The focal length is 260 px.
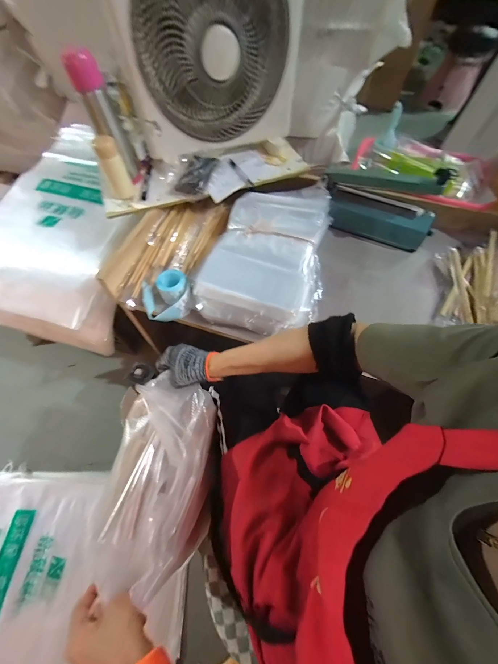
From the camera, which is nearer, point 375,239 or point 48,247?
point 375,239

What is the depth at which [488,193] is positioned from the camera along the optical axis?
0.676 meters

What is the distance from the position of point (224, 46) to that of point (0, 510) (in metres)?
1.384

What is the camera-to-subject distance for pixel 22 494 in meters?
0.807

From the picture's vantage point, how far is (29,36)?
0.879 m

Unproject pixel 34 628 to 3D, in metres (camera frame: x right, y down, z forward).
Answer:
(-0.548, 0.759, 0.664)

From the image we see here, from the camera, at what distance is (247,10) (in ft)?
1.734

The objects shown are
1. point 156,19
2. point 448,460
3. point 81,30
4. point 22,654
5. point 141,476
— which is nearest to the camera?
point 448,460

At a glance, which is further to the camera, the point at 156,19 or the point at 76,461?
the point at 76,461

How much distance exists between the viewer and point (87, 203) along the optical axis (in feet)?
2.695

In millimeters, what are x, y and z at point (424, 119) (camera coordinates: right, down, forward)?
(1361, -1647, 2008)

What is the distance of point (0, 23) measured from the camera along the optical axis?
84.5cm

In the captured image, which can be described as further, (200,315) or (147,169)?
(147,169)

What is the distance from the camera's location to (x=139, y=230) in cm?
60.6

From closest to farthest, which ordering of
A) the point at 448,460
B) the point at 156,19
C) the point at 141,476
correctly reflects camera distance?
the point at 448,460 → the point at 141,476 → the point at 156,19

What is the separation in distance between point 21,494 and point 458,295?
133.6 cm

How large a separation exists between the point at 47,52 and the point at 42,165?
411 millimetres

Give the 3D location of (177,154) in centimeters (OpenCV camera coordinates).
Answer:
(-18.7, -46.3, 67.5)

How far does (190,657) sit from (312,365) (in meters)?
0.841

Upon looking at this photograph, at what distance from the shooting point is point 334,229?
2.284 ft

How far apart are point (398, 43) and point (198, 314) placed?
0.923 meters

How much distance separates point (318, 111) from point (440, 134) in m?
1.696

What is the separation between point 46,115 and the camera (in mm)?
1079
